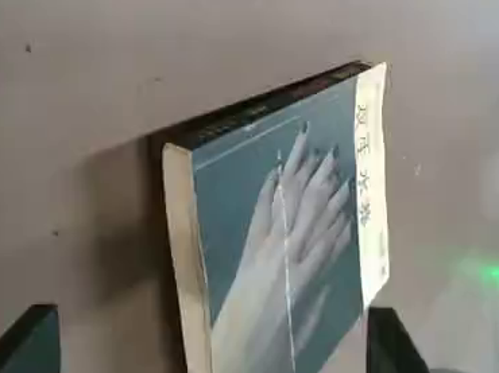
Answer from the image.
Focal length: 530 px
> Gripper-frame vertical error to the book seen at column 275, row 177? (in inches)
up: 1.0 in
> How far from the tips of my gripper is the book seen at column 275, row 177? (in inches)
3.8 in
